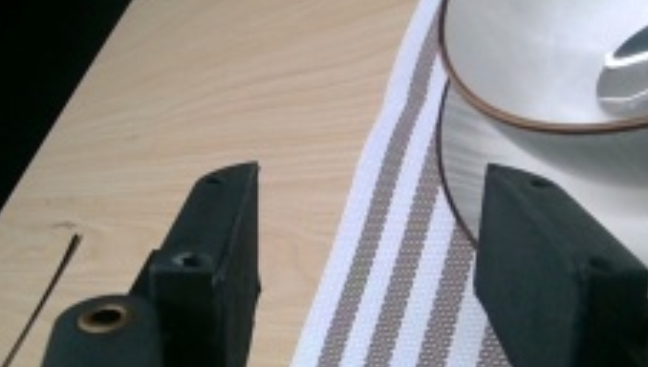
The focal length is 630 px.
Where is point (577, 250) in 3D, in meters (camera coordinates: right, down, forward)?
(0.030, 0.008, 0.074)

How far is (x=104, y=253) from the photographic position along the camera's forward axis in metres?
0.420

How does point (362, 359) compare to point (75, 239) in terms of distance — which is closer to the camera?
point (362, 359)

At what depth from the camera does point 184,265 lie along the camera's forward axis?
0.074 m

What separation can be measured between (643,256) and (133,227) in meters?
0.321

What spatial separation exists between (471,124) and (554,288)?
0.495 ft

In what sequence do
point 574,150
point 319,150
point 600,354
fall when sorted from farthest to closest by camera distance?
point 319,150 → point 574,150 → point 600,354

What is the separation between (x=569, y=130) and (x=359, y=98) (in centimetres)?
19.5

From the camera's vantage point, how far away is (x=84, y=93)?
0.663m

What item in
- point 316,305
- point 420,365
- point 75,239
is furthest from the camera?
point 75,239

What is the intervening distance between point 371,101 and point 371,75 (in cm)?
1.9

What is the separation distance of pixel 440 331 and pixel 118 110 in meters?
0.424

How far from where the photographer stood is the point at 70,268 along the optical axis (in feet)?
1.463

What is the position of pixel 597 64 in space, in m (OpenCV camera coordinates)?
(0.088, -0.038, 0.200)

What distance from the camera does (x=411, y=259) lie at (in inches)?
9.52

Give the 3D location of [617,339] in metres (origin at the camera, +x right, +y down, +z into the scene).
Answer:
(0.033, 0.018, 0.072)

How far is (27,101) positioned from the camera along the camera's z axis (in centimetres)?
120.1

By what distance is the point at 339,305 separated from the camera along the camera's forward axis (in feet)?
0.833

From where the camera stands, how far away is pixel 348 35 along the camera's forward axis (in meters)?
0.361

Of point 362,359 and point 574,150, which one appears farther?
point 362,359

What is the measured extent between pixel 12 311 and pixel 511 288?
475mm

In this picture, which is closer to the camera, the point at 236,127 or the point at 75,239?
the point at 236,127

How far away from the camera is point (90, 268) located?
16.73 inches
